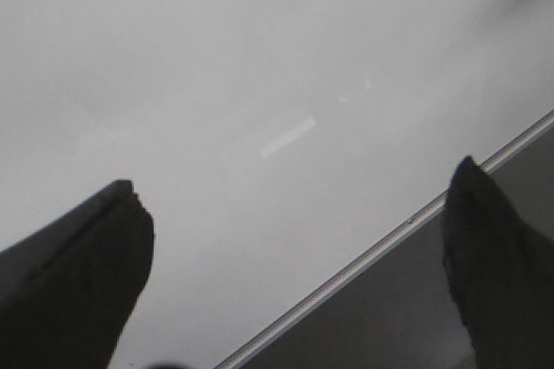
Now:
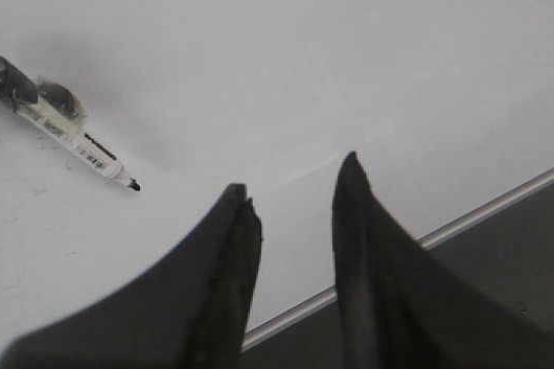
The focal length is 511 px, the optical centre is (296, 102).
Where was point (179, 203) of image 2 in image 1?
hidden
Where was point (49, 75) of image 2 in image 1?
out of view
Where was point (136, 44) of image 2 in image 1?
[43, 68]
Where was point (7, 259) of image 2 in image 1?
out of view
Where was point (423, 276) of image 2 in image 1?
on the gripper
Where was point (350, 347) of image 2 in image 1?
on the gripper
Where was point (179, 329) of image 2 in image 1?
on the gripper
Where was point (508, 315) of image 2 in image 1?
on the gripper
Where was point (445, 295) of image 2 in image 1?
on the gripper
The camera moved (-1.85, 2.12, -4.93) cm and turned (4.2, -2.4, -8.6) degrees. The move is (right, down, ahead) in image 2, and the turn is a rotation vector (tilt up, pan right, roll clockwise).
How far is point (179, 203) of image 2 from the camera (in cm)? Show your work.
Same point in image 1: hidden, so can't triangulate
Estimated depth ≈ 39.6 cm
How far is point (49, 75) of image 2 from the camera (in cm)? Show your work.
Same point in image 1: out of view, so can't triangulate
Estimated depth ≈ 33.1 cm
